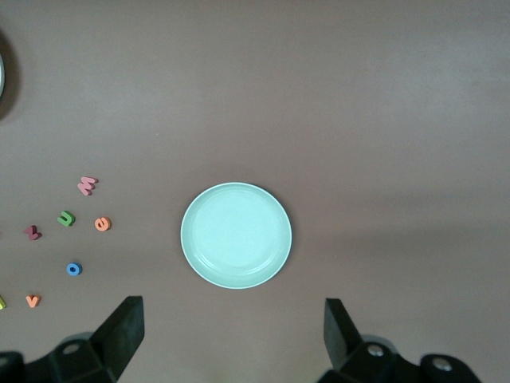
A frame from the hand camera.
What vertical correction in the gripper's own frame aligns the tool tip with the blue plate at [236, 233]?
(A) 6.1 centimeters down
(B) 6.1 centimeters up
A

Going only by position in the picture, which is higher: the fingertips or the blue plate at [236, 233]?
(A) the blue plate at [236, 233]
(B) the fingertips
A

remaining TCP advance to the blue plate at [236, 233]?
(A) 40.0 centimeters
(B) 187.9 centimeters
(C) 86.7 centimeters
A

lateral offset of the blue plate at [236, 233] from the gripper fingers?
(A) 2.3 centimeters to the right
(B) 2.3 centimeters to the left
B

